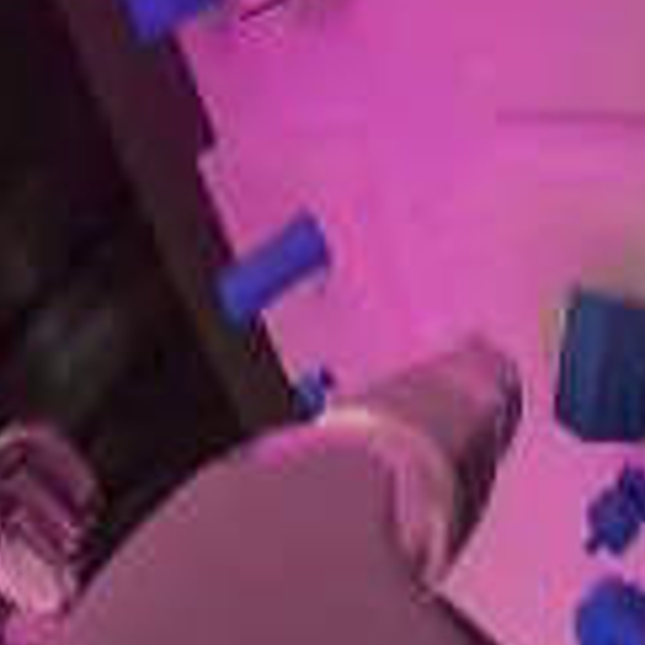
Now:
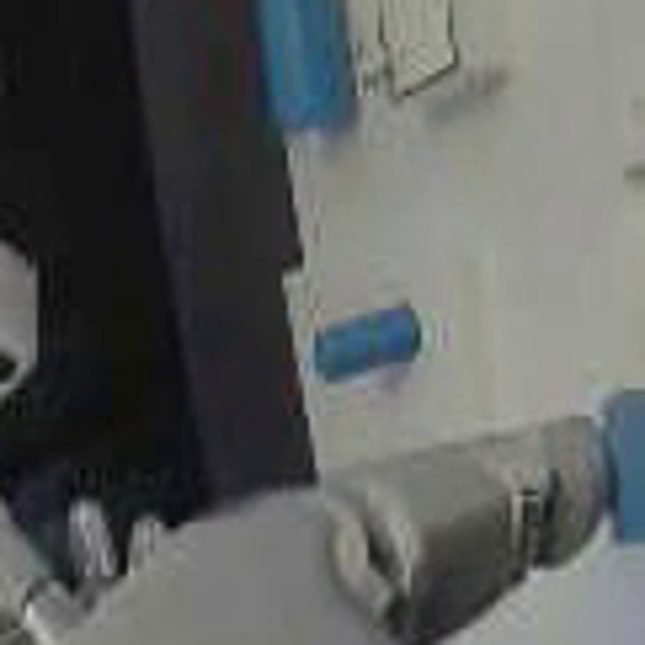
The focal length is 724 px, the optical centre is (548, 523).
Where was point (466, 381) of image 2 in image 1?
[382, 296]
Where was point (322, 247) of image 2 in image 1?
[228, 129]
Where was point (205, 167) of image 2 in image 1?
[109, 29]
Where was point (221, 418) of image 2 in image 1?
[188, 270]
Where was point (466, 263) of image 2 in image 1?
[356, 169]
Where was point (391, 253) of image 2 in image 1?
[287, 147]
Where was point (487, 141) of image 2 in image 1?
[348, 48]
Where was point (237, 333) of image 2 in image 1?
[177, 186]
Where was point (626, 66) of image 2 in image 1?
out of view
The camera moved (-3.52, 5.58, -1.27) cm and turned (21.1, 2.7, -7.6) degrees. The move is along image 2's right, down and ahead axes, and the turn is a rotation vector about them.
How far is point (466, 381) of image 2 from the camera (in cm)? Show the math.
Same point in image 1: (382, 296)
Lens distortion: too large to triangulate
Depth by eye ~ 25.0 cm
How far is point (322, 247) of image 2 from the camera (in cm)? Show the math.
Same point in image 1: (228, 129)
Lens distortion: too large to triangulate
Depth by eye ~ 31.4 cm
